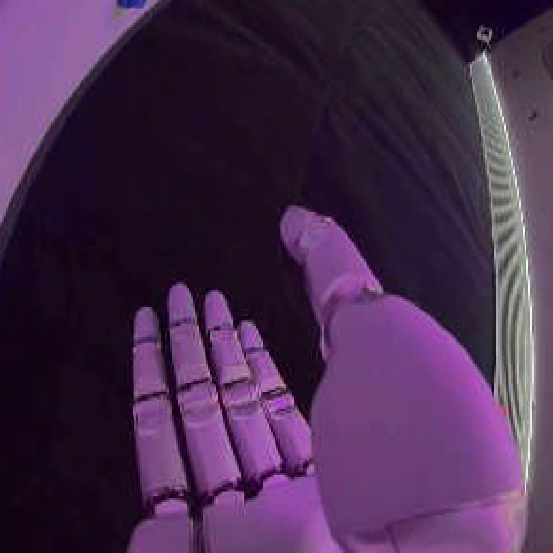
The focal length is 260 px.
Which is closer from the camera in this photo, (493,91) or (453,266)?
(453,266)

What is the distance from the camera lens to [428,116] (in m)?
1.15

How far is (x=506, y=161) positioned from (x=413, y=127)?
43.76 inches

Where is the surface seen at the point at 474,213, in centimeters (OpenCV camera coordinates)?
(117.3, -35.8, 123.7)

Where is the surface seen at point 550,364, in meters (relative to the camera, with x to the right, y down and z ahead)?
(1.563, 0.355, 0.867)

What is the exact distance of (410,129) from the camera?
1.03 meters

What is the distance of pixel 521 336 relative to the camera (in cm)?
104.0

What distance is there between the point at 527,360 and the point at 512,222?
78.6cm

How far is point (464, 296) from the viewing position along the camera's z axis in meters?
1.04

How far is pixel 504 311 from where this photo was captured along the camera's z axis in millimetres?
1138

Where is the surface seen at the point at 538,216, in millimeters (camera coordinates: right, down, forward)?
(1690, -408, 1099)

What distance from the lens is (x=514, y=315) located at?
3.623ft

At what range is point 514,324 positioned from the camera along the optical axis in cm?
108.5

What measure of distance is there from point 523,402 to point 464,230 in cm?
91.2

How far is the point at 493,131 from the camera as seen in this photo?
150.0 centimetres

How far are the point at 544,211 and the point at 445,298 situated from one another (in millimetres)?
1094

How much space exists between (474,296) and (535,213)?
2.631ft

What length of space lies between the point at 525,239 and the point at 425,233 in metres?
1.03

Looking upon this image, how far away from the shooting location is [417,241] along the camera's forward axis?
3.035 ft

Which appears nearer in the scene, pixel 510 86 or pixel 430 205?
pixel 430 205
